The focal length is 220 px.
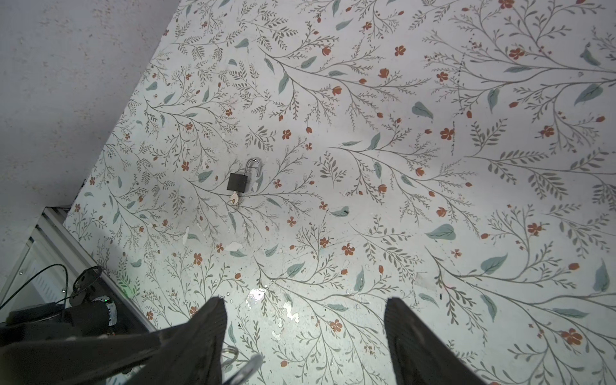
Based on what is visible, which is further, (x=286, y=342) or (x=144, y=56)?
(x=144, y=56)

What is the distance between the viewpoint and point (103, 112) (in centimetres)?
52.2

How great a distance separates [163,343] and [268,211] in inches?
9.73

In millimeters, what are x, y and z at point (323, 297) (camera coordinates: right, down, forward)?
(24, 146, 303)

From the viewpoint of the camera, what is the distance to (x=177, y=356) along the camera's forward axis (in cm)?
6.3

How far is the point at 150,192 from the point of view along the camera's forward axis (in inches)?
16.67

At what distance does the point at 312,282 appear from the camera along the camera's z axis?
1.019 feet

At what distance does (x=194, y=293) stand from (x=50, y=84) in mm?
492

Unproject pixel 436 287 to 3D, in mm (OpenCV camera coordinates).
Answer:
(163, 117, 269)

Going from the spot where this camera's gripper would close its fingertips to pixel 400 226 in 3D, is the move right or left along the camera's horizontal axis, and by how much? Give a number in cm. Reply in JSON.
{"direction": "right", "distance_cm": 12.9}

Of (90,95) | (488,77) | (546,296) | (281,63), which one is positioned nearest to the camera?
(546,296)

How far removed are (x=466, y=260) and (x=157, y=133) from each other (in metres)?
0.568

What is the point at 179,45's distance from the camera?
1.547ft

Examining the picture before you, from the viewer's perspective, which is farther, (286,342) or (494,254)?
(286,342)

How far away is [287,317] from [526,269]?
0.988 ft

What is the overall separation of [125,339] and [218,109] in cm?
38.2

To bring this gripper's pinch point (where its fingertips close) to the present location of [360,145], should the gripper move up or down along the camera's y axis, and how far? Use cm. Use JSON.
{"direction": "up", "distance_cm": 10.9}

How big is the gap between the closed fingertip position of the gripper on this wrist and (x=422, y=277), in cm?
24.2

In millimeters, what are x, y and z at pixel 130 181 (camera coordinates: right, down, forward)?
(-362, -11, 443)

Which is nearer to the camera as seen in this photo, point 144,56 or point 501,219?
point 501,219

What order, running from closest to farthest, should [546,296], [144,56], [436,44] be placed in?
[546,296], [436,44], [144,56]

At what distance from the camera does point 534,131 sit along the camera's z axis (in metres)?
0.268

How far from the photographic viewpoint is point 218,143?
15.68 inches

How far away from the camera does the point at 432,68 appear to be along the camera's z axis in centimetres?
31.6

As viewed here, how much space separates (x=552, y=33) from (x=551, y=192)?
0.199 metres

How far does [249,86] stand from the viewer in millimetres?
401

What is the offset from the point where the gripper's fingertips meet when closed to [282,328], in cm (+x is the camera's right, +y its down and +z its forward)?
(-3.3, 14.1, 21.7)
